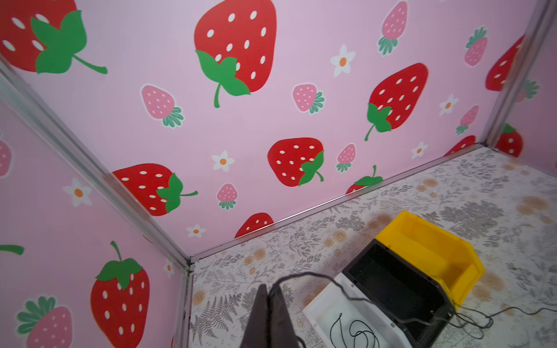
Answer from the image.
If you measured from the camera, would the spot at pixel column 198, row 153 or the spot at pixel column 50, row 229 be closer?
spot at pixel column 50, row 229
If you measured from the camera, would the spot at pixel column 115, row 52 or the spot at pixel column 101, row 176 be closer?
spot at pixel column 115, row 52
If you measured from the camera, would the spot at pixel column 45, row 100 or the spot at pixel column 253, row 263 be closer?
spot at pixel column 45, row 100
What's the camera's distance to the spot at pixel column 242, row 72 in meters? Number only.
0.442
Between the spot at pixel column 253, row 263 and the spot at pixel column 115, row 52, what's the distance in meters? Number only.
0.586
